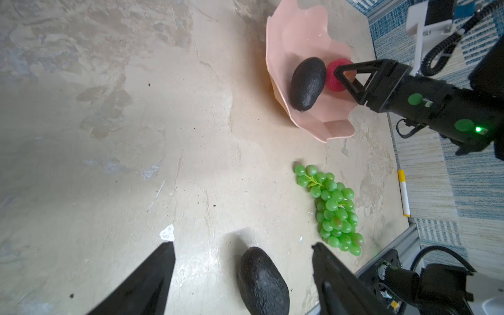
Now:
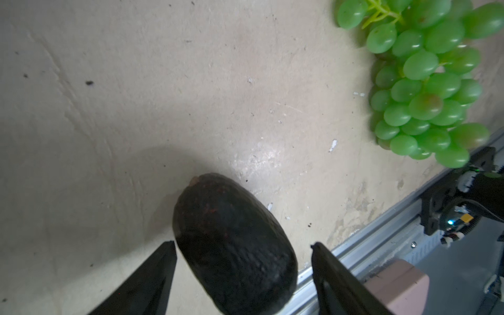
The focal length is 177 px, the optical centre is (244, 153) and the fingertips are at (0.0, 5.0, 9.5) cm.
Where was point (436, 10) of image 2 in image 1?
[332, 186]
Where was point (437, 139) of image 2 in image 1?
[346, 240]
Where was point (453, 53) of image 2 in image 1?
[343, 201]
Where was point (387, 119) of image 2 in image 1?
[324, 227]
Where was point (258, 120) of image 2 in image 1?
[268, 223]
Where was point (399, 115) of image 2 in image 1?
[328, 226]
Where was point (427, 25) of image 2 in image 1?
[331, 190]
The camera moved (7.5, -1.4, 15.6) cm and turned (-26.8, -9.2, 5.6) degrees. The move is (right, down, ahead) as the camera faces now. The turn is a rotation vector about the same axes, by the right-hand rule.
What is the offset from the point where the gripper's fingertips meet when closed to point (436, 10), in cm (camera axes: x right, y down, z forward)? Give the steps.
In image 1: (332, 186)
Lens distortion: small, but non-square pixels can throw off triangulation
Estimated depth ≈ 11.5 cm
Right of the camera ≈ 12.5 cm
Down from the camera ≈ -8.7 cm
From the fingertips = (right, down, depth) - fingertips = (12.5, -8.7, 11.5) - (0.0, 5.0, 9.5) = (12.5, -13.7, 2.0) cm
Would closing now pinch that exact spot? no
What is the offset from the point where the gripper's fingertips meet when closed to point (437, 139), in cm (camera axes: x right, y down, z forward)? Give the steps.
In image 1: (346, 240)
Lens distortion: small
Without the rotation = (346, 240) rotated by (26.8, 9.2, -5.6) degrees = (379, 144)
Disparity in x = 379 - 437 = -58 px
Pixels from centre = 379 - 244 = 135 px
Depth = (focal length * move right - pixels from centre * move ahead) / disparity = (177 * 7.5 - 135 * 15.6) / (-58) = (1327.5 - 2106) / (-58) = -778.5 / (-58) = 13.4 cm
Right of the camera ≈ 14.8 cm
Down from the camera ≈ -0.9 cm
From the fingertips = (right, down, depth) - fingertips = (14.8, -0.9, 13.4) - (0.0, 5.0, 9.5) = (14.8, -5.9, 3.9) cm
Would closing now pinch that exact spot? no
